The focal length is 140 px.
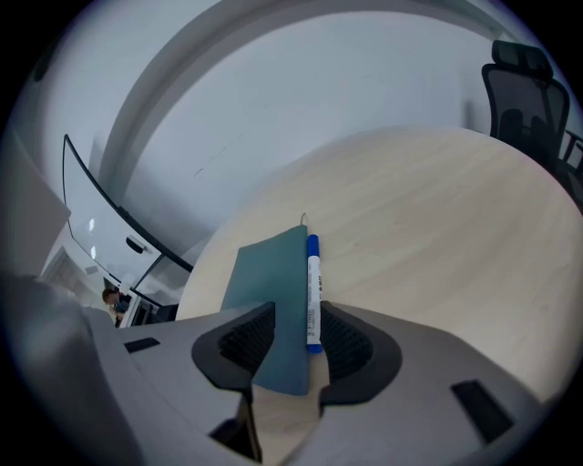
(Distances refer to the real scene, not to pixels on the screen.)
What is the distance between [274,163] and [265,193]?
0.777 ft

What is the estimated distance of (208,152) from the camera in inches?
22.51

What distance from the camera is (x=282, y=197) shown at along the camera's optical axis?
39.7 cm

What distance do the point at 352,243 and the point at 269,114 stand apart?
0.651 metres

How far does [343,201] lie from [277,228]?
147 mm

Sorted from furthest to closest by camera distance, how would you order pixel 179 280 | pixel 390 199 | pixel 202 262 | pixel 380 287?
pixel 179 280 → pixel 202 262 → pixel 390 199 → pixel 380 287

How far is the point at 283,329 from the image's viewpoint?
136mm

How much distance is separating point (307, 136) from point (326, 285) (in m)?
0.654

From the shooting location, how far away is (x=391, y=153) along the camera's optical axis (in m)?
0.274

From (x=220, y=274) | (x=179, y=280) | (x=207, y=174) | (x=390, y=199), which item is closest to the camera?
(x=390, y=199)

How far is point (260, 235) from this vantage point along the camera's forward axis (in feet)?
1.034

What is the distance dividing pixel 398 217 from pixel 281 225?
219 millimetres

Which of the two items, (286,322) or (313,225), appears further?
(313,225)

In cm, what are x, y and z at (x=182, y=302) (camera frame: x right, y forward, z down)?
(-32.4, 31.5, 20.7)

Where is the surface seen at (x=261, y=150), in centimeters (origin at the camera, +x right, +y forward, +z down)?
(-14.8, 59.7, -39.4)

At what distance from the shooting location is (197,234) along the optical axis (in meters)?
0.900

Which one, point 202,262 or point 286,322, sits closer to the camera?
point 286,322

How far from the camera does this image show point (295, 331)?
0.129m

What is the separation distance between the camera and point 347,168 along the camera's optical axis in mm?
322

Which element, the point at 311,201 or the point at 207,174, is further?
the point at 207,174

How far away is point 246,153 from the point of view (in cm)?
59.8

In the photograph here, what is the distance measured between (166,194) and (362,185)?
3.447 ft

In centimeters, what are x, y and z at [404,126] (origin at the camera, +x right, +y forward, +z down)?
(41.3, 34.7, -39.0)
